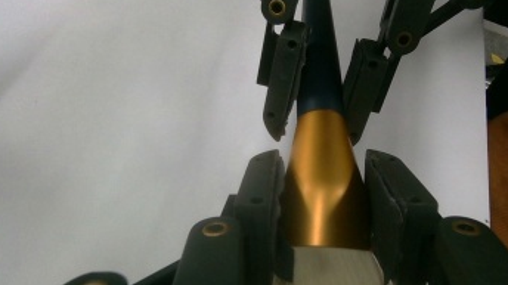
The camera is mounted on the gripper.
1. Any idea how wide the gold ferrule @ (325, 220) is?
2.0 centimetres
